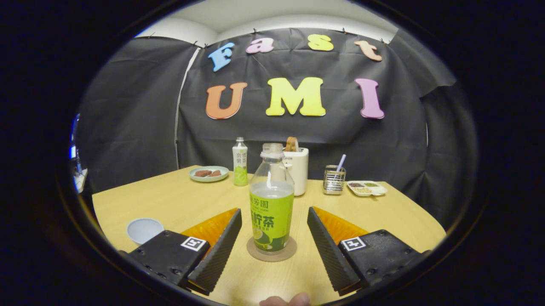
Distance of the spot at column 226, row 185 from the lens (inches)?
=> 19.9 in.
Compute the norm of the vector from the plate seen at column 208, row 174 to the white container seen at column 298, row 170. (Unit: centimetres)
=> 45.0 cm.
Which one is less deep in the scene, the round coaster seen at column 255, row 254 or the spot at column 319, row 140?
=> The round coaster seen at column 255, row 254.
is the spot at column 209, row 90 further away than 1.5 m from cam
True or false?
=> False.
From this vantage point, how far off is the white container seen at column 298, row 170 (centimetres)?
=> 42.0 cm.
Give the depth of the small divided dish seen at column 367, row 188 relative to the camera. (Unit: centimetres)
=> 41.2 cm.
